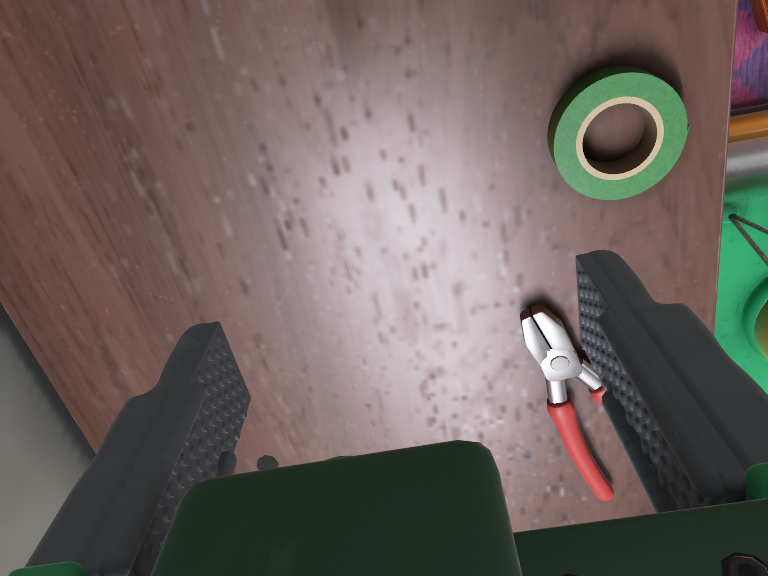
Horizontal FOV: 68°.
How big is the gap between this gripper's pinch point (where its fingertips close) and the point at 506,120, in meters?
0.18

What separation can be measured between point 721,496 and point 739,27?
1121 millimetres

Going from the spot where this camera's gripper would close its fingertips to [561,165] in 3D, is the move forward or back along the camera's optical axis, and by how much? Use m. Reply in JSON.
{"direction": "forward", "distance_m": 0.129}

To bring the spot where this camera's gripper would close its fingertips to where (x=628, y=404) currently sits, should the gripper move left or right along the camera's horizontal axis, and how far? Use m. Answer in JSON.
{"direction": "right", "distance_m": 0.046}

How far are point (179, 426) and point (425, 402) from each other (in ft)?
0.95

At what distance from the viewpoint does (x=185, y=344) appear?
0.481 ft

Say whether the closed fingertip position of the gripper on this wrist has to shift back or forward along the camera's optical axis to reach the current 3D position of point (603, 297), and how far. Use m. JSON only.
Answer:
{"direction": "back", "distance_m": 0.031}

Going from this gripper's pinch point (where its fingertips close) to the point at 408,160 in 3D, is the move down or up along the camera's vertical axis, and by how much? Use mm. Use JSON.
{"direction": "up", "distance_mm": 81}

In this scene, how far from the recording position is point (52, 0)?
0.936 feet

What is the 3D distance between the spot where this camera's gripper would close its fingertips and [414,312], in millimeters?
203

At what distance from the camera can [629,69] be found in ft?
0.89

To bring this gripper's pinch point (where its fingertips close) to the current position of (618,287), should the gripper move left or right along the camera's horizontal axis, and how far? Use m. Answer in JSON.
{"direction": "right", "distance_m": 0.047}

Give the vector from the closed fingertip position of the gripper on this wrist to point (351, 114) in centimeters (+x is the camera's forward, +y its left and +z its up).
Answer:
(14.4, 2.2, 10.3)

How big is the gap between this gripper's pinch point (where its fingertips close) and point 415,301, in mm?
199

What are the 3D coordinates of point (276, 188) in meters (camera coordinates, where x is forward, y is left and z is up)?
(0.326, 0.061, 0.056)

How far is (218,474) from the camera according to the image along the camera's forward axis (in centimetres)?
13.6

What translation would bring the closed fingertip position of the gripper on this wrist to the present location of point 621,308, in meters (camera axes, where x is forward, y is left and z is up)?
(-0.036, -0.045, 0.008)

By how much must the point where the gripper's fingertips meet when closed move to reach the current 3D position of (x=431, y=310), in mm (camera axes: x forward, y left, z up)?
(200, -25, -2)

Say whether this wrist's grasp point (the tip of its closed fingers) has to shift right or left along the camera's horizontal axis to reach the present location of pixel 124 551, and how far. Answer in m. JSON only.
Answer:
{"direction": "left", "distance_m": 0.048}

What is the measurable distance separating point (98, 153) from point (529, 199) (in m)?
0.24
